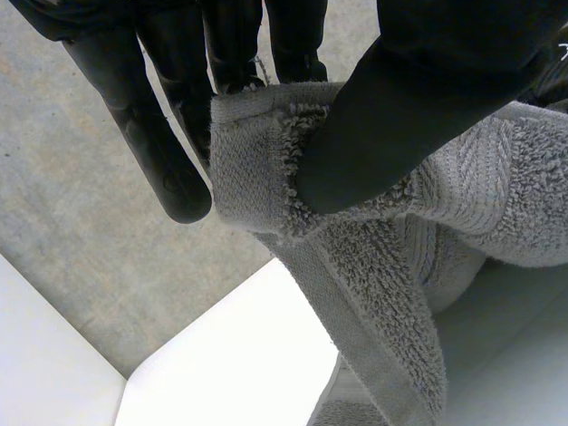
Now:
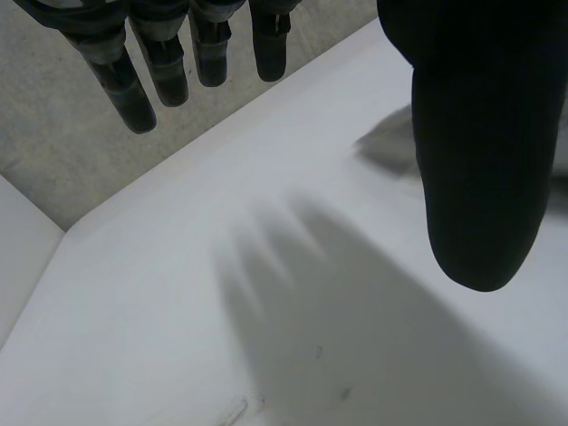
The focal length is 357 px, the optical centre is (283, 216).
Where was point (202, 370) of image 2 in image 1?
out of view
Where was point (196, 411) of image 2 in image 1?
out of view
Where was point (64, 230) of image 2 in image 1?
[126, 378]
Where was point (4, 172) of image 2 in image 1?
[80, 330]
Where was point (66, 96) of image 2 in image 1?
[135, 263]
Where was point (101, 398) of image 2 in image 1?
out of view
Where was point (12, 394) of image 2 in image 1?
out of view
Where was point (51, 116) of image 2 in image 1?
[122, 280]
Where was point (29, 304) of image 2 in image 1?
out of view
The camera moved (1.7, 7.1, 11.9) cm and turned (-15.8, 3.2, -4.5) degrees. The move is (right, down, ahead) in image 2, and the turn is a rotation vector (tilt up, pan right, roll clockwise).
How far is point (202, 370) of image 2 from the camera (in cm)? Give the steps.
In image 1: out of view, so can't triangulate
Depth by eye ≈ 19.3 cm
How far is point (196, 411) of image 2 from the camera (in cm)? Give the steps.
In image 1: out of view, so can't triangulate
Depth by eye ≈ 17.5 cm
